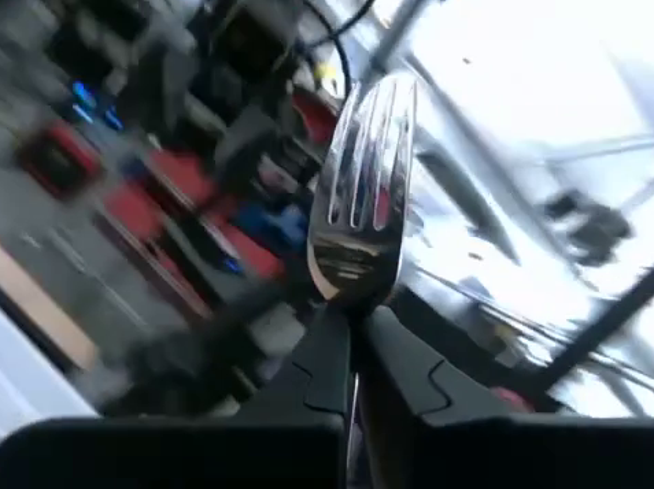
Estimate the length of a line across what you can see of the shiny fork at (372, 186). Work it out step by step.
True size ~ 2.0 cm
Opposite edges: (318, 180), (407, 191)
Size in pixels = sqrt((407 - 318)**2 + (191 - 180)**2) = 90 px
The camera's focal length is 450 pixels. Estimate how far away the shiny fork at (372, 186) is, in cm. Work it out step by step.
Depth = focal length * true size / size in pixels = 450 * 2.0 / 90 = 10.0 cm
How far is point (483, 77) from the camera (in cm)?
329.8
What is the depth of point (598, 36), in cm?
260.6
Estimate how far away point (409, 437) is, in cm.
6.4
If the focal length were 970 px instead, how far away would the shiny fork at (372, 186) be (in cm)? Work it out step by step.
Depth = focal length * true size / size in pixels = 970 * 2.0 / 90 = 21.6 cm
